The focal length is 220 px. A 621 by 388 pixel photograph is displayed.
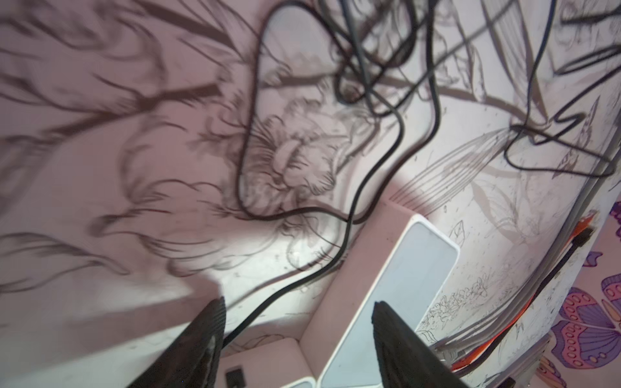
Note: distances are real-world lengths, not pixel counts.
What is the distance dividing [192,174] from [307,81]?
0.054m

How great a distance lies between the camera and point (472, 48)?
123 mm

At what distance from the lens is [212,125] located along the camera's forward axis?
0.249 feet

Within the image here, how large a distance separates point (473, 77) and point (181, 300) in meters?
0.190

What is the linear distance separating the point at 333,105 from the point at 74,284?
4.38 inches

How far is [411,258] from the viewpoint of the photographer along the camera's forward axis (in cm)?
11.6

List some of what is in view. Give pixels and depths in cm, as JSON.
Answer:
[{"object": "big switch", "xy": [403, 268], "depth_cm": 11.6}]

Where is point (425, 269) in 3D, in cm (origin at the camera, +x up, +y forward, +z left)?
(-4.3, 12.6, -7.4)

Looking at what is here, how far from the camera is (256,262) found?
0.100 meters

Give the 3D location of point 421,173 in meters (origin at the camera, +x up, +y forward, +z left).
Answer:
(0.009, 0.135, -0.077)

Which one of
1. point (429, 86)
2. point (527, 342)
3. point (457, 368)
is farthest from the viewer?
point (527, 342)

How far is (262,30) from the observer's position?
74 millimetres

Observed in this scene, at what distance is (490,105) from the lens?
14.6 cm

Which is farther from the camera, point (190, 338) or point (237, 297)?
point (237, 297)

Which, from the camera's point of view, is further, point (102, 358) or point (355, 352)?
point (355, 352)

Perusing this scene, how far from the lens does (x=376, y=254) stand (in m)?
0.113

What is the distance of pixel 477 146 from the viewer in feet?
0.507

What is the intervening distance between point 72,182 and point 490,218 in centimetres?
27.7
